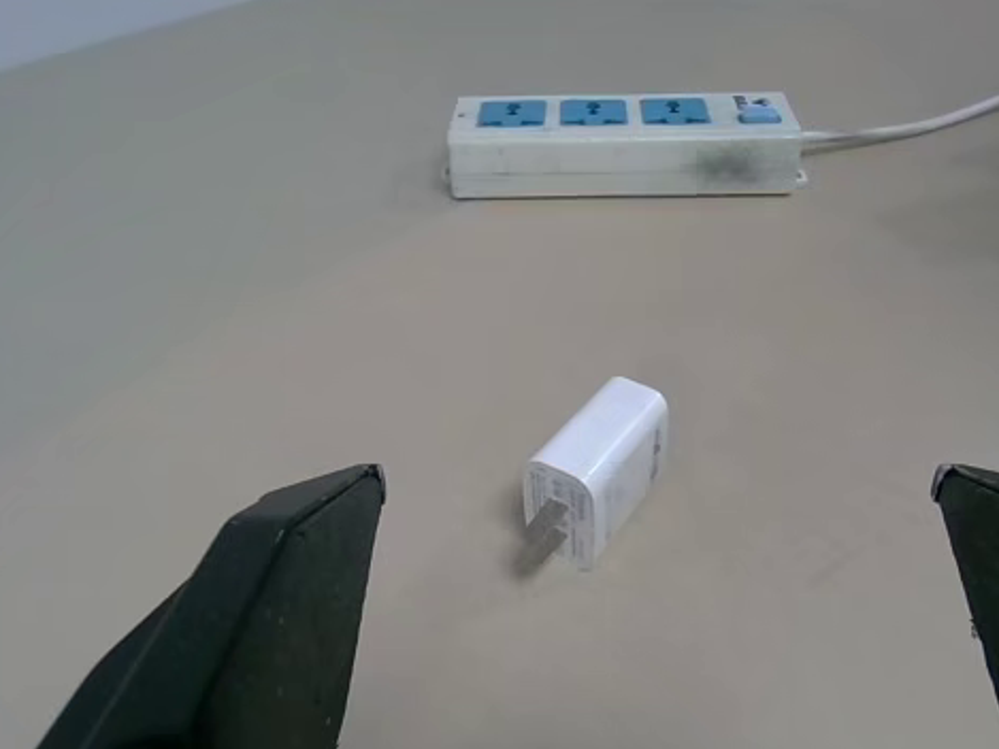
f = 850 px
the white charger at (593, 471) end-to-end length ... 6.5 cm
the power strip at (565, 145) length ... 16.7 cm
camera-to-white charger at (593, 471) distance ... 22.4 cm
